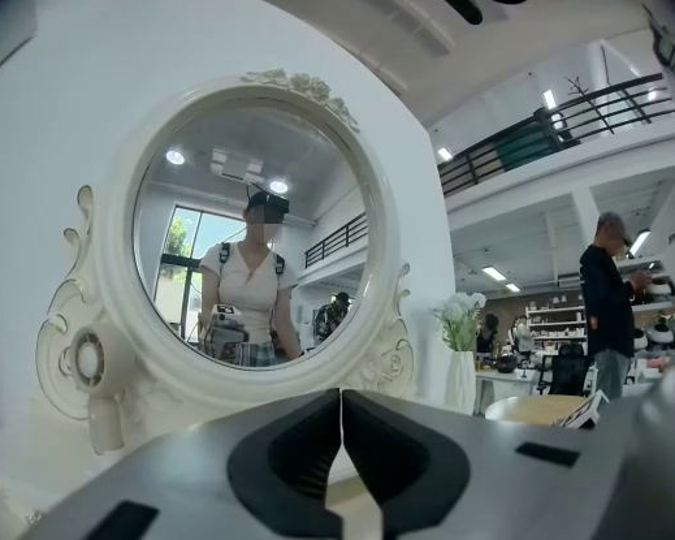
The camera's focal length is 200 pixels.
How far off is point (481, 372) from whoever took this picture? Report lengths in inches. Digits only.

89.3

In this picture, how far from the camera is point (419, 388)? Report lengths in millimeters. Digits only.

464

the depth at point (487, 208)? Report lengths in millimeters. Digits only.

2210

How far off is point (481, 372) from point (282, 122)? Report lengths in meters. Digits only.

3.457

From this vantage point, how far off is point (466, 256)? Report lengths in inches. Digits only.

152.4

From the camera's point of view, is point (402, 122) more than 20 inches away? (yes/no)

Yes

